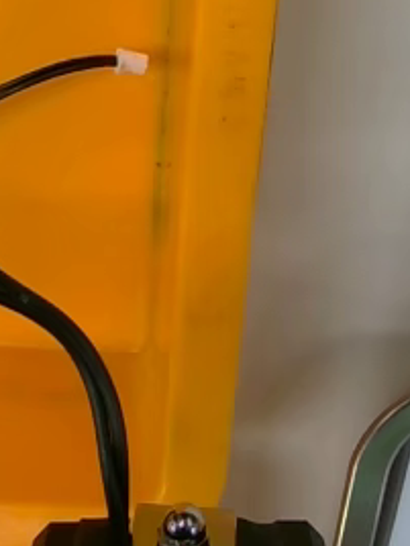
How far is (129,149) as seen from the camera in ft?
0.775

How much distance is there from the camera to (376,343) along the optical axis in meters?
0.272

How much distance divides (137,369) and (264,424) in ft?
0.175

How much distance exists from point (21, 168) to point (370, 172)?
0.106m

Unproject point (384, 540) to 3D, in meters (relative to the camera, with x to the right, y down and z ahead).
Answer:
(0.065, 0.096, 0.306)

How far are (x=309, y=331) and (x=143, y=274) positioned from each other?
0.191ft

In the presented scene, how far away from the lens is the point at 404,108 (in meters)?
0.236

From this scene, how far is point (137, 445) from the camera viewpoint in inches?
9.17

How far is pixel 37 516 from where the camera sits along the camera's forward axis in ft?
0.699

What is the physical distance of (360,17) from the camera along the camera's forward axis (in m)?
0.223

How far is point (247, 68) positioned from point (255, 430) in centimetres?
15.9

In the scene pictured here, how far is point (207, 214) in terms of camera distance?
176 mm

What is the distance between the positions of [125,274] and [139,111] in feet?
0.177

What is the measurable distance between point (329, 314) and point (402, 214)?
4.1 centimetres

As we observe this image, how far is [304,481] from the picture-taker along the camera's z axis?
298 millimetres

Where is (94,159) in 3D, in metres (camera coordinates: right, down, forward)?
(-0.033, -0.034, 0.238)

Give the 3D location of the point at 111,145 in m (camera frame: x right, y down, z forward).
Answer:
(-0.028, -0.038, 0.236)

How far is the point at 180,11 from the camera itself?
19.3 cm
